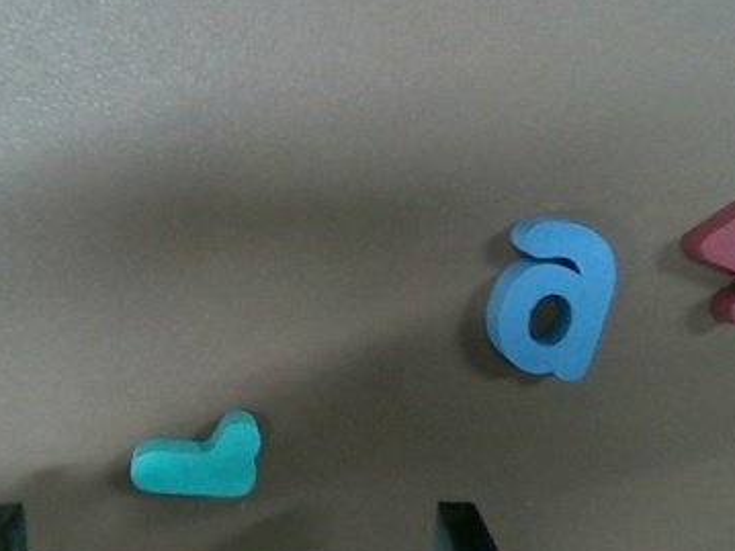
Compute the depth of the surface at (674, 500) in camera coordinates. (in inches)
The camera is 7.8 in from the surface at (674, 500).
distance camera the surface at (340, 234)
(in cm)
The depth is 16.8 cm.
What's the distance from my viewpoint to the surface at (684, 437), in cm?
Roughly 19.7 cm.
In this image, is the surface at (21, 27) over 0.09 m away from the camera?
yes
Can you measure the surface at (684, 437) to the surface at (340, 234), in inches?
Approximately 3.8 in.
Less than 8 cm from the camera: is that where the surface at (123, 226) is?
no
